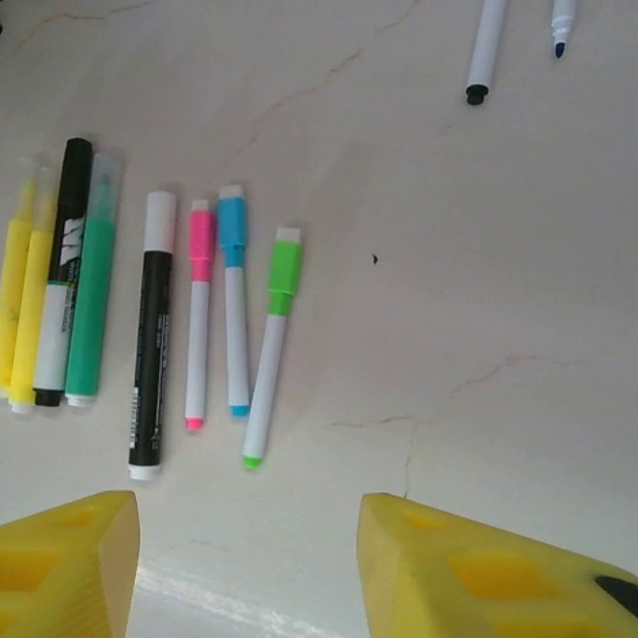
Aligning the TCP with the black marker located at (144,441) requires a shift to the left.
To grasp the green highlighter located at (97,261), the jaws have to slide left.
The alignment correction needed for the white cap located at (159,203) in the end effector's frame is 4 cm left and 1 cm up.
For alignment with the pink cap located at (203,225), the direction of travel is left.
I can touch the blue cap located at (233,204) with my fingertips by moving 1 cm left, 1 cm up and 19 cm forward.
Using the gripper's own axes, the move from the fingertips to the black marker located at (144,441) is 5 cm left, 9 cm down and 14 cm forward.
